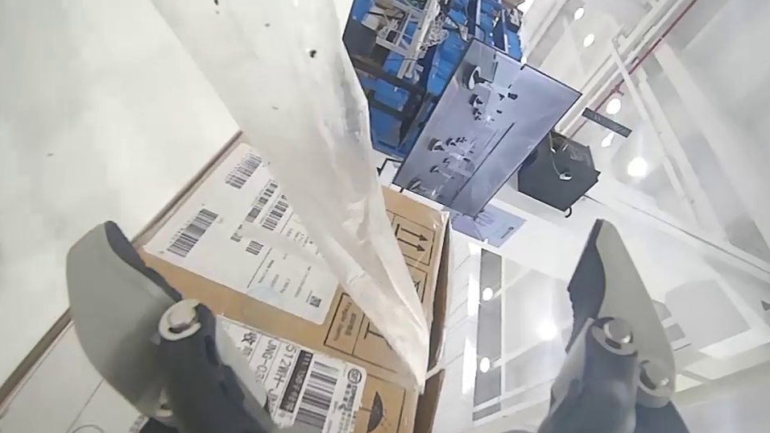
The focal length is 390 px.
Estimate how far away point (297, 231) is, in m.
0.230
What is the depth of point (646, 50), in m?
5.000
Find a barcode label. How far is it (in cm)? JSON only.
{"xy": [188, 238], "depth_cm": 19.8}
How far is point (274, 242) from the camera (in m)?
0.219
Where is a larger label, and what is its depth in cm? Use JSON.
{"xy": [238, 232], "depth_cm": 21.2}
